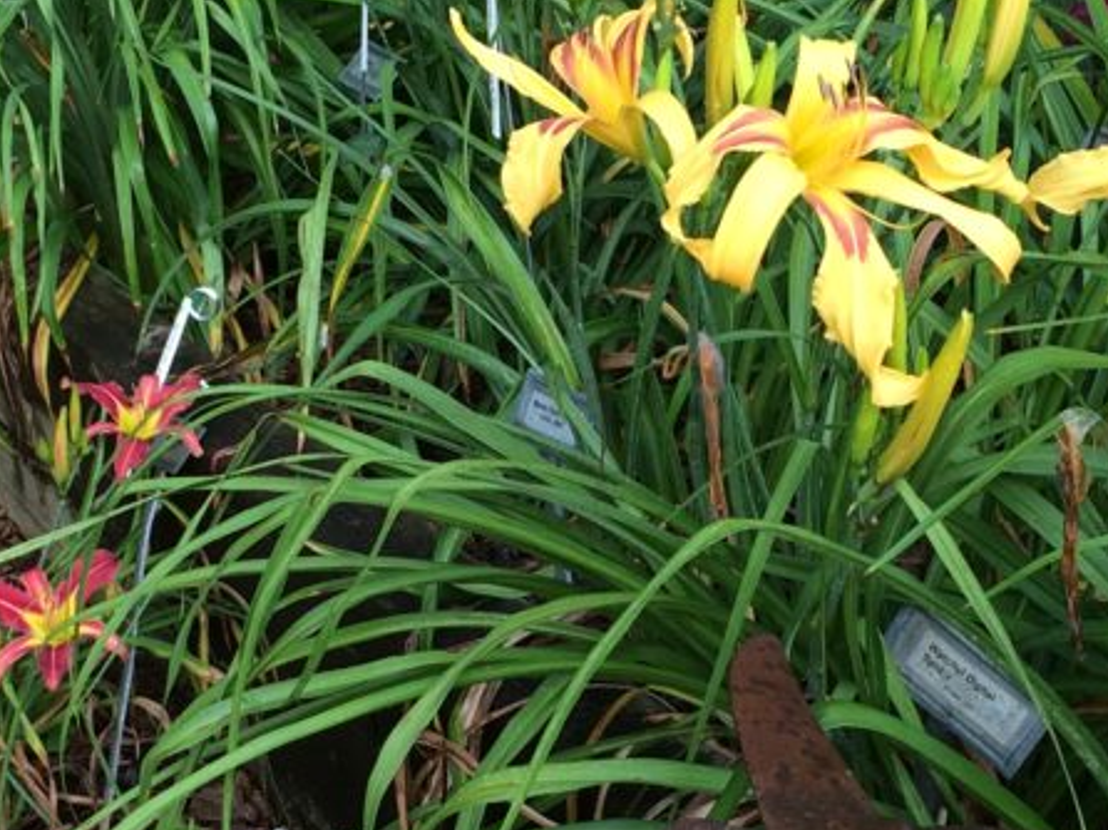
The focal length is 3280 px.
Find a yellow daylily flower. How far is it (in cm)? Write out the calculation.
Position in the image: (833, 192)
Edges: (686, 157), (1014, 249)
Size in pixels = √((1014 - 686)² + (249 - 157)²) = 341 px
Actual size ≈ 16.0 cm
Depth = focal length · actual size / size in pixels = 3280 · 16.0 / 341 = 153.9 cm
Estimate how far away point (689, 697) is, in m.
1.991
